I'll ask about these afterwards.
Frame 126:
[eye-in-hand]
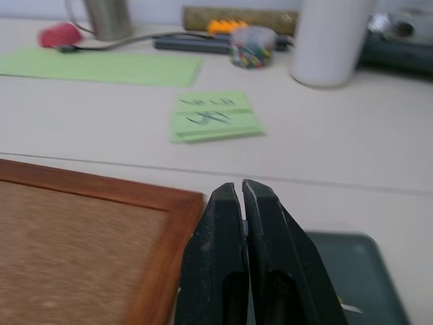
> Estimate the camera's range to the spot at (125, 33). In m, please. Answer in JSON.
{"value_m": 0.456}
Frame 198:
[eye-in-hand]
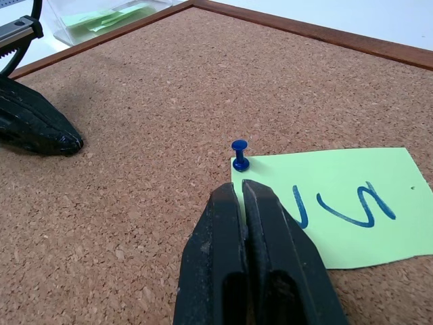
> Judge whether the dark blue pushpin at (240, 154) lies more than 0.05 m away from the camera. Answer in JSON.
{"value": true}
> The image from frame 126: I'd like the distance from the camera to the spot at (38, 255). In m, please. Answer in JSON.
{"value_m": 0.145}
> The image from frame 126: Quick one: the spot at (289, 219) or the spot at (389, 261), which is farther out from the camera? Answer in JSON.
{"value": "spot at (389, 261)"}
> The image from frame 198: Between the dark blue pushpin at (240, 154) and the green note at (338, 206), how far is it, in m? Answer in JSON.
{"value_m": 0.044}
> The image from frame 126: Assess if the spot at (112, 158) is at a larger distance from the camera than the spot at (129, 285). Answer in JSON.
{"value": true}
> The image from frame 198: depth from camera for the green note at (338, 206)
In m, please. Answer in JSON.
{"value_m": 0.102}
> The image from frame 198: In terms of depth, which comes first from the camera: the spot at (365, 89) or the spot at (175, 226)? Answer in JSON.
{"value": "spot at (175, 226)"}
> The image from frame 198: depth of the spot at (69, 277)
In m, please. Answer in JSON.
{"value_m": 0.099}
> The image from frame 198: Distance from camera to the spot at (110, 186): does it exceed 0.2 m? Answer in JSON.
{"value": false}
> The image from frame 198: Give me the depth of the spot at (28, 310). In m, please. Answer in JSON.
{"value_m": 0.093}
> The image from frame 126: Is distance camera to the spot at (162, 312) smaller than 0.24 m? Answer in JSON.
{"value": true}
